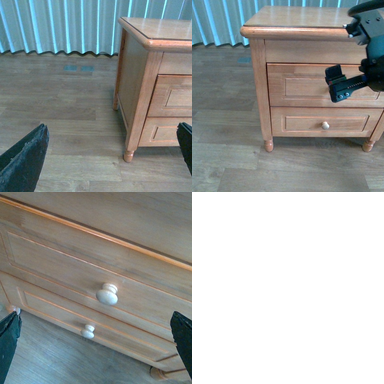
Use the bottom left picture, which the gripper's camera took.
- I need the approach-axis distance from the fingertips to the drawer located at (57, 262).
- 0.121 metres.
- From the jaws, how far left or right is the drawer located at (57, 262)?
- Left by 0.031 metres.
